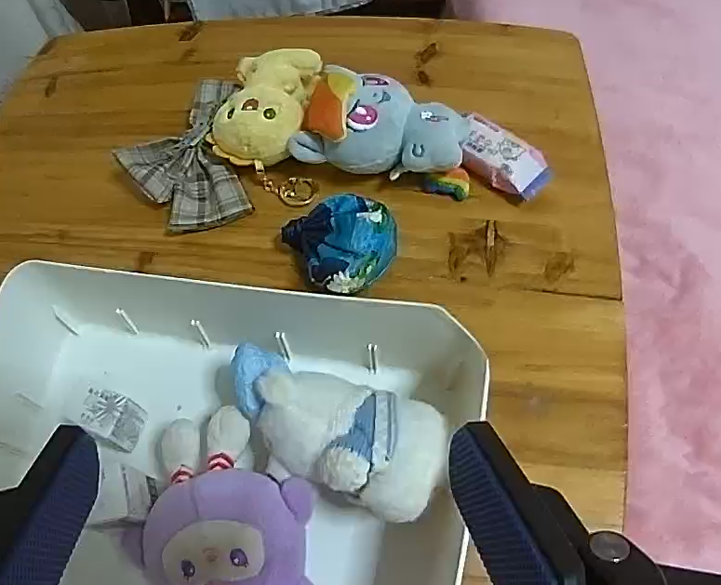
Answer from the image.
which is deeper the point at [398, 23] or the point at [406, 177] -> The point at [398, 23].
I want to know how far the point at [675, 496] is from the camera. -> Approx. 459 mm.
Where along the depth axis is the point at [46, 139], counting from the camera? -> Approx. 470 mm.
